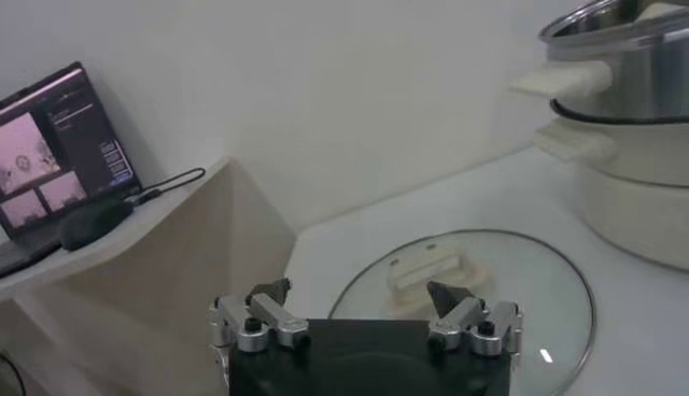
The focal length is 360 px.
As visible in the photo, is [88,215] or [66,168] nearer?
[88,215]

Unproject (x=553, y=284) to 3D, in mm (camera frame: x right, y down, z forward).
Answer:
(208, 85, 352)

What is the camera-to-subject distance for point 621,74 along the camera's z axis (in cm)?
25.8

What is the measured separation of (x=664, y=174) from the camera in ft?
0.891

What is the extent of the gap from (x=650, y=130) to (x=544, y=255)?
174mm

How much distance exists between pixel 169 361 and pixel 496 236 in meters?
0.874

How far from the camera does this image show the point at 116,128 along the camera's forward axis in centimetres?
68.3

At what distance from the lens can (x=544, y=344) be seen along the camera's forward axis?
302 mm

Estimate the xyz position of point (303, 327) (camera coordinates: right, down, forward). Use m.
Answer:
(-0.018, 0.054, 0.151)

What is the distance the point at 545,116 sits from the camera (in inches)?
24.58

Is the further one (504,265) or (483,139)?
(483,139)

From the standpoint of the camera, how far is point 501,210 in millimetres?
507

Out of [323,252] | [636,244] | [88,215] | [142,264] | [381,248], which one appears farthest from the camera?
[142,264]

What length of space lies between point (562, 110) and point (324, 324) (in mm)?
316

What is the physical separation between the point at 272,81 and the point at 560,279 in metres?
0.531

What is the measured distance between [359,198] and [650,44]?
1.690ft

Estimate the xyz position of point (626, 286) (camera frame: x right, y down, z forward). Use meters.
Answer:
(0.255, 0.079, 0.319)

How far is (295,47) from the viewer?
60.7 cm

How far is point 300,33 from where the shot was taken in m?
0.598

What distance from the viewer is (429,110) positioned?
63.3 centimetres

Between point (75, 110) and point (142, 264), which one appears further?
point (142, 264)

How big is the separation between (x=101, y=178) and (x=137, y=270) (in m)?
0.244

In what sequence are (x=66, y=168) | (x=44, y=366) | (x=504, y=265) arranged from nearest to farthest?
(x=504, y=265) < (x=66, y=168) < (x=44, y=366)
